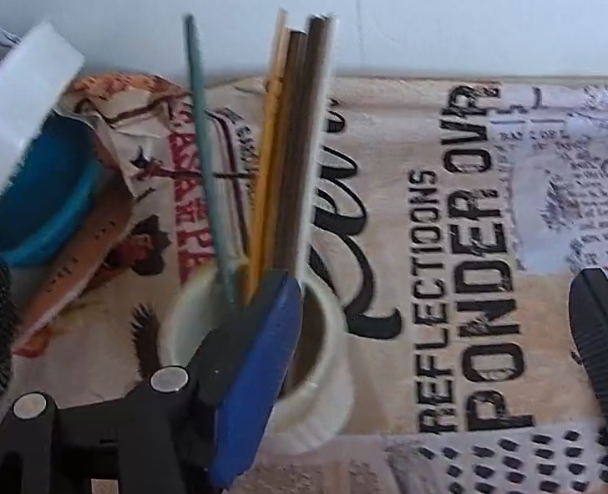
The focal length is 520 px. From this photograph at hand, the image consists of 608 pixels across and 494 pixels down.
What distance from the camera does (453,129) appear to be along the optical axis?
41.6 centimetres

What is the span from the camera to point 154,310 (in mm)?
367

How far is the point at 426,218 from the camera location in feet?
1.224

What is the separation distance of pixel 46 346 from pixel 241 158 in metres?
0.230

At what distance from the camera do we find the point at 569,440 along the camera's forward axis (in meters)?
0.264

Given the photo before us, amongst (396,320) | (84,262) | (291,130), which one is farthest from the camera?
(84,262)

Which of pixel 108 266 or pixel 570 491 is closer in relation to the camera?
pixel 570 491

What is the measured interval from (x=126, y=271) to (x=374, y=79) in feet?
0.801

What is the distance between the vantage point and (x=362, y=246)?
37.0 centimetres

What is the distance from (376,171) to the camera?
0.407 metres

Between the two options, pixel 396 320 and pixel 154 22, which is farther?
pixel 154 22

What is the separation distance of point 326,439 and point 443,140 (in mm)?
261

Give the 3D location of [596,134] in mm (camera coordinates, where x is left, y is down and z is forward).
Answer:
(-255, -94, 390)

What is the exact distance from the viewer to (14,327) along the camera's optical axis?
1.018 ft

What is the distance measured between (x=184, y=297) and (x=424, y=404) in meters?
0.152

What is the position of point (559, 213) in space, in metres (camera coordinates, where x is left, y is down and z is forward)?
(-0.191, -0.021, 0.352)

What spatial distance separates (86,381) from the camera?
342 mm

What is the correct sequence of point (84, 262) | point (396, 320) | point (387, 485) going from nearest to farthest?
1. point (387, 485)
2. point (396, 320)
3. point (84, 262)

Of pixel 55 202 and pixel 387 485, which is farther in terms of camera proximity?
pixel 55 202

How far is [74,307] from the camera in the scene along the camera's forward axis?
0.378 metres

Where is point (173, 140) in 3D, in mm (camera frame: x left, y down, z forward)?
(121, -91, 452)

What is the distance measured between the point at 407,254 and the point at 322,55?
0.183 m

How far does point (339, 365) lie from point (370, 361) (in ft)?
0.266
